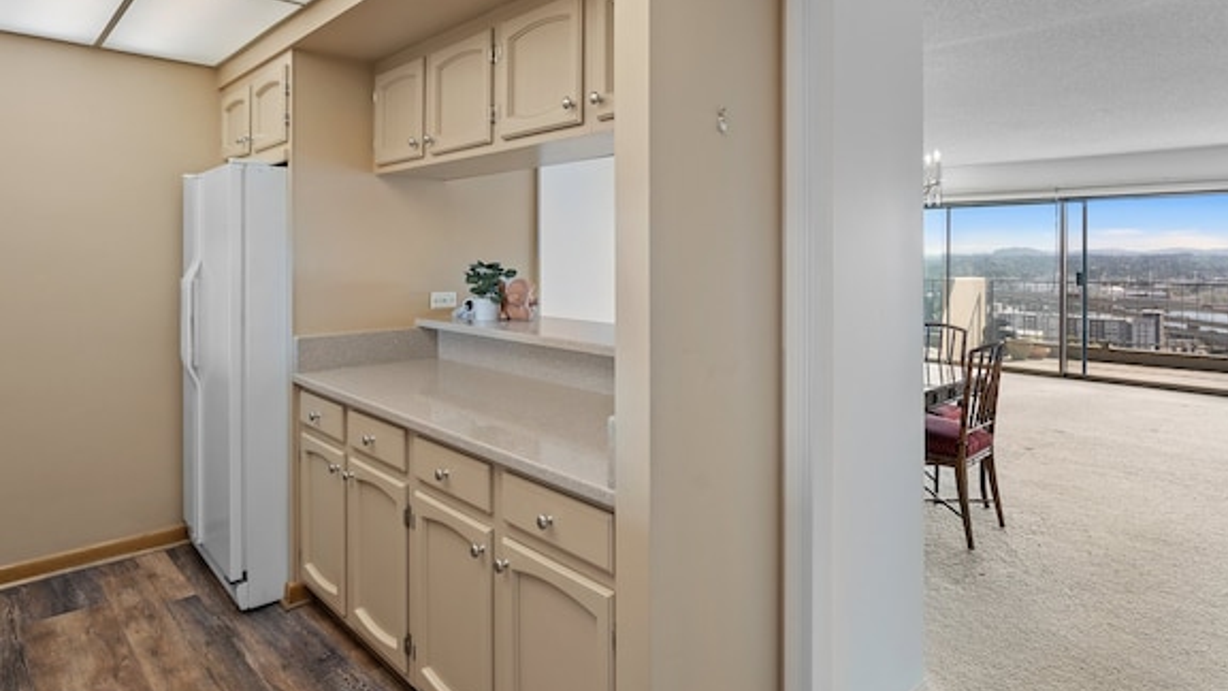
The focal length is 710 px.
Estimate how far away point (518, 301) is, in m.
3.035
